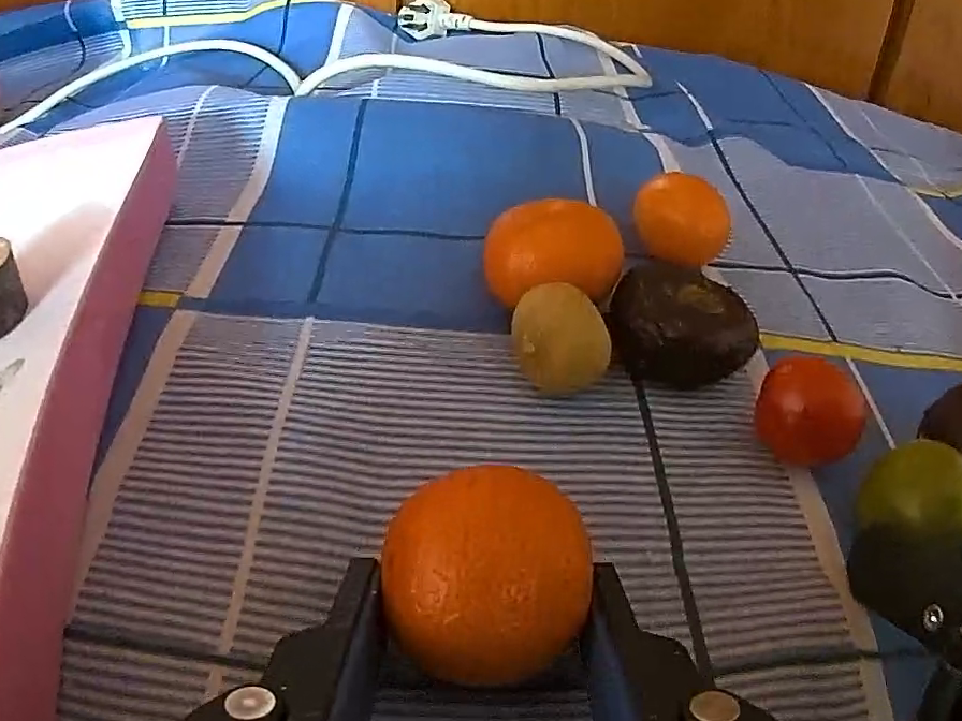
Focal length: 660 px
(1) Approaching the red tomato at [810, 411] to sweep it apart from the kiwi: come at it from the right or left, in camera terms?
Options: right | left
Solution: left
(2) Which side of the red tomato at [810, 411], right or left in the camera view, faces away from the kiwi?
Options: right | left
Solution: right
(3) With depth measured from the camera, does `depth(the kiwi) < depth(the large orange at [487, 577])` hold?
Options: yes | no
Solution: no
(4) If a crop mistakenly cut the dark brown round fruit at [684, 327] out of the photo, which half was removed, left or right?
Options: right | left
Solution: right
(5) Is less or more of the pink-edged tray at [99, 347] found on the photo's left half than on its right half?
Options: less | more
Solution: more
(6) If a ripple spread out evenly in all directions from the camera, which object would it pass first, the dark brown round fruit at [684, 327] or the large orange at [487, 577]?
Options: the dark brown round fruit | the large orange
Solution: the large orange
